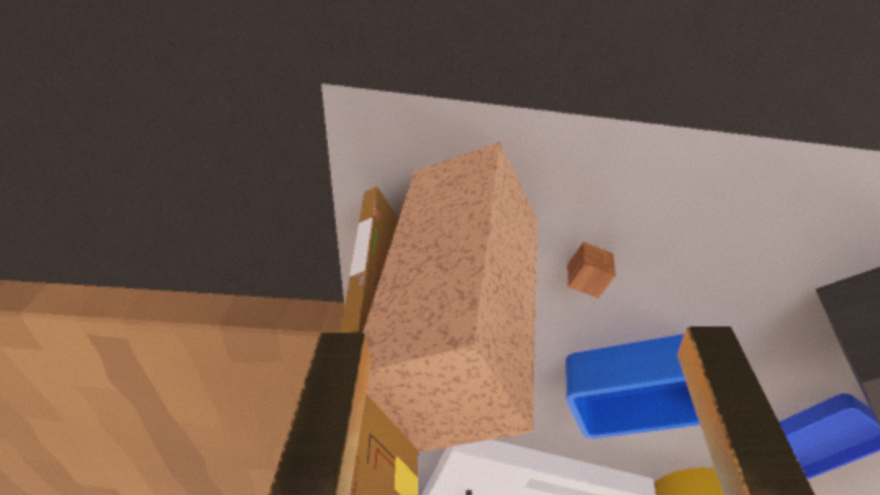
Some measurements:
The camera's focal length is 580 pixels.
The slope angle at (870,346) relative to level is 90 deg.
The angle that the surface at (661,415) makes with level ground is 90 deg.
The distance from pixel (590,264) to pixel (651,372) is 8 centimetres.
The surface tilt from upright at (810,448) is 90 deg.
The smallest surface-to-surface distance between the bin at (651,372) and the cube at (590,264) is 6 centimetres.
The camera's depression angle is 49 deg.
